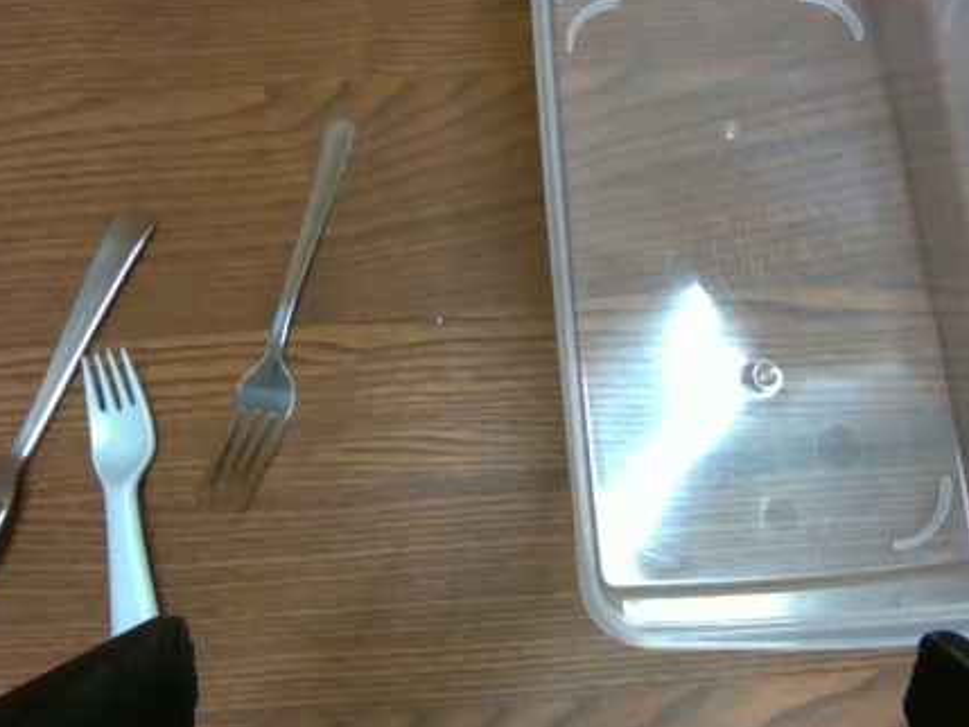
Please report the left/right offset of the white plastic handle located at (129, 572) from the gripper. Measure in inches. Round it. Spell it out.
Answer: Seven inches to the left.
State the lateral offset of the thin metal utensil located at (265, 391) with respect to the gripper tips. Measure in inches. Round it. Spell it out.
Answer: Five inches to the left.
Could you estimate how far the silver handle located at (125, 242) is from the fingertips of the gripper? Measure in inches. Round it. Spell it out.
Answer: Twelve inches.
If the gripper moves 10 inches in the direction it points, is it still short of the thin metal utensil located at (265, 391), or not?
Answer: No.
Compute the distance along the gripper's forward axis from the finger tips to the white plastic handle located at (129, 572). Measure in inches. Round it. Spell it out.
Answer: Six inches.
